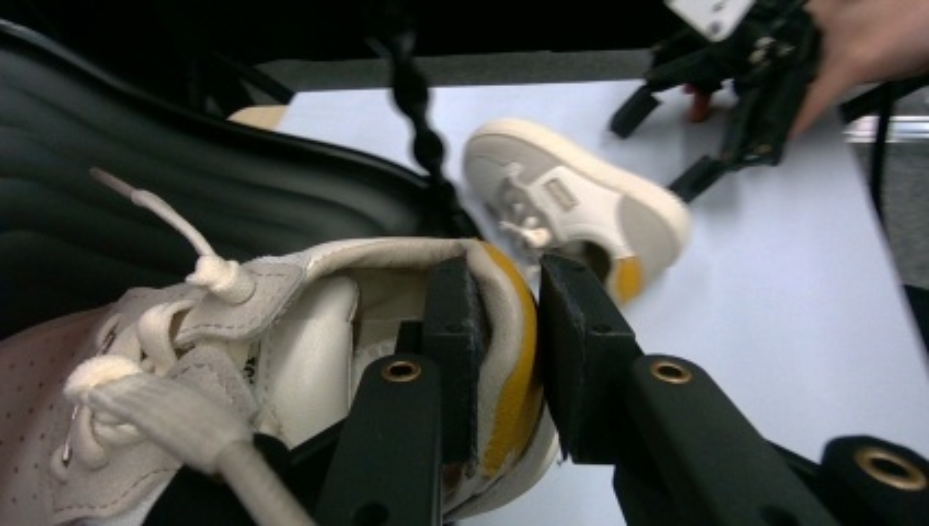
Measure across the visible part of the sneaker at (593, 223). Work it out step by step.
Real size ≈ 15.2 cm
Opposite edges: (465, 160), (671, 262)
Size in pixels = √((671 - 465)² + (262 - 160)²) = 230 px
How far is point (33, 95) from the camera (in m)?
0.208
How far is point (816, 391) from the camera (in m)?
0.258
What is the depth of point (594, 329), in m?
0.074
